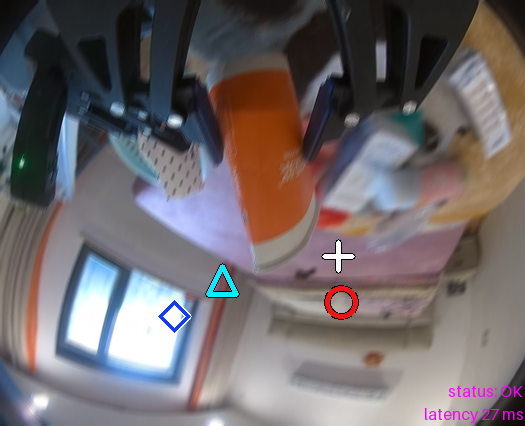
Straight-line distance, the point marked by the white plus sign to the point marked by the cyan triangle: 1.7 meters.
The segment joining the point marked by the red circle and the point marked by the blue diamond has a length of 1.8 meters.
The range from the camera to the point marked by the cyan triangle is 2.3 meters.
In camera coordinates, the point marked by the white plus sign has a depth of 1.0 meters.
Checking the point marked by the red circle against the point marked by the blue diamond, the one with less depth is the point marked by the red circle.
